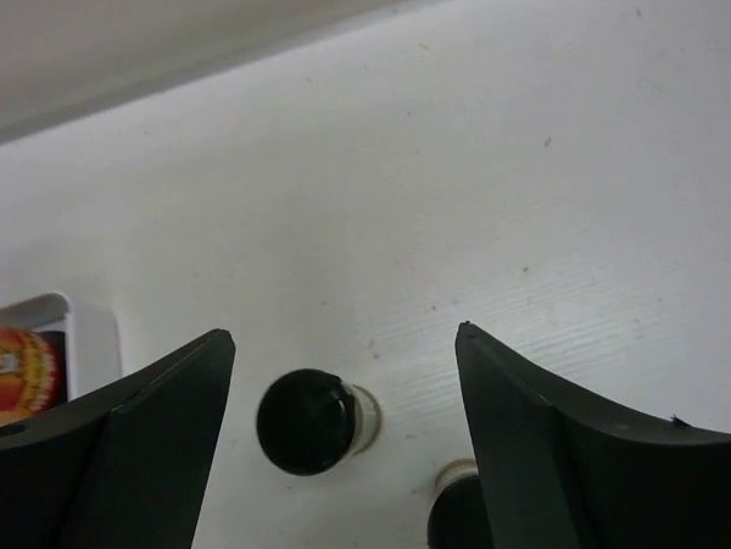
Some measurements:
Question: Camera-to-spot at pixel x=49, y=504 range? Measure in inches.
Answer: 2.5 inches.

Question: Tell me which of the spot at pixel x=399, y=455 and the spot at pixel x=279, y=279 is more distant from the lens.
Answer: The spot at pixel x=279, y=279.

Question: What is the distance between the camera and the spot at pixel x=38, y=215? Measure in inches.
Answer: 14.3 inches.

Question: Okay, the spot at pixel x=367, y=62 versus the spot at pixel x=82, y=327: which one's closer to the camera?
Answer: The spot at pixel x=82, y=327.

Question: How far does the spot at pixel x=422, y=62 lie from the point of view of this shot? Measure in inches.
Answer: 13.9 inches.

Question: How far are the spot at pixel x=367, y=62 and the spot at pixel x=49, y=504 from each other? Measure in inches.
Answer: 14.0 inches.

